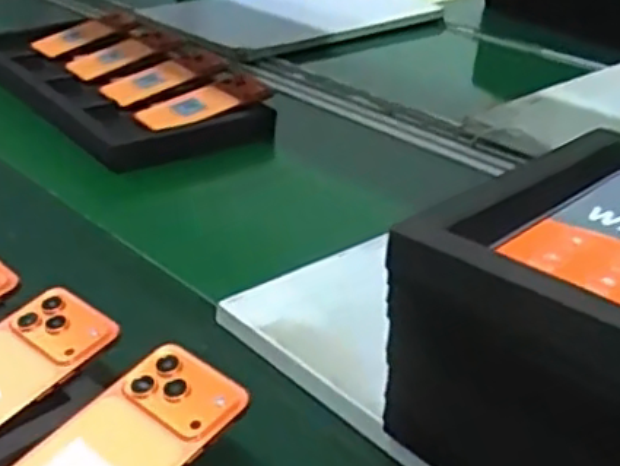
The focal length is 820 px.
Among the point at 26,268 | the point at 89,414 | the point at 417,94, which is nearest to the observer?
the point at 89,414

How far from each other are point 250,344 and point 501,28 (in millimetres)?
1151

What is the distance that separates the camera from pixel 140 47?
3.789ft

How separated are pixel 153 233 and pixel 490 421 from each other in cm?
57.0

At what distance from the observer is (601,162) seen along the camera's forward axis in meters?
0.501

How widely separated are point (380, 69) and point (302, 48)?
0.149 meters

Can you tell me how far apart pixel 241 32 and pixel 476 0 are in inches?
21.96

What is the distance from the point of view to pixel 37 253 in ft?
2.472

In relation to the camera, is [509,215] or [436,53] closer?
[509,215]

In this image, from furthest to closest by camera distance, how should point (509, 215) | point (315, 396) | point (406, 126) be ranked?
point (406, 126) > point (315, 396) > point (509, 215)

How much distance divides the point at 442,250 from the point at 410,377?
103mm

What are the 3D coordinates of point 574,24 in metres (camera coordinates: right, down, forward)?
(0.469, -0.373, 1.516)

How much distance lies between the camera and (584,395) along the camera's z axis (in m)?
0.380

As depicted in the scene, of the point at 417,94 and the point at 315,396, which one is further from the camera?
the point at 417,94

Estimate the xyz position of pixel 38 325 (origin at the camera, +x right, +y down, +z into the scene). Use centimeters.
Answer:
(-18.4, 6.2, 54.5)

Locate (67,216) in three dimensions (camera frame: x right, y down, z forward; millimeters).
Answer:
(-235, -16, 783)

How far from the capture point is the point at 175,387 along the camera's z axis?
49.2cm

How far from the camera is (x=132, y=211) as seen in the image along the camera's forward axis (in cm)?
91.4

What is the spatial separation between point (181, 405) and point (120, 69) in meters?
0.741

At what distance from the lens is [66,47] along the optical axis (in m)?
1.203

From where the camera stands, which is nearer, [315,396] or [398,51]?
[315,396]

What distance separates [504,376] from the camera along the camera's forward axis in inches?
16.09

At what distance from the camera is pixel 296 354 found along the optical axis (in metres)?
0.579
